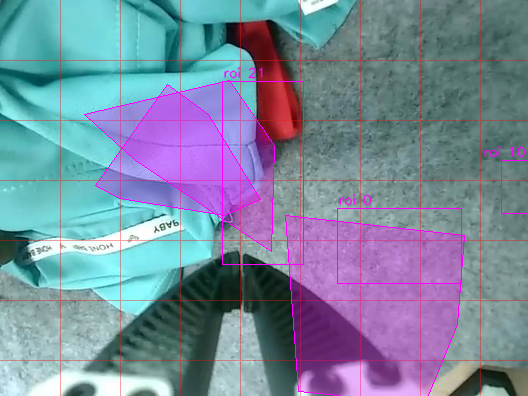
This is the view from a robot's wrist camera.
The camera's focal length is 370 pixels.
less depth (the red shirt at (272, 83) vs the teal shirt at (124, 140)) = teal shirt
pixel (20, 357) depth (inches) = 9.6
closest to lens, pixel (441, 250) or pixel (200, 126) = pixel (200, 126)
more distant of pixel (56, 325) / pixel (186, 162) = pixel (56, 325)
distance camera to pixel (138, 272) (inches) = 7.4
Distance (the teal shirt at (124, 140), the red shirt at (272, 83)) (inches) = 2.7
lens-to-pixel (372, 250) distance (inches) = 7.3
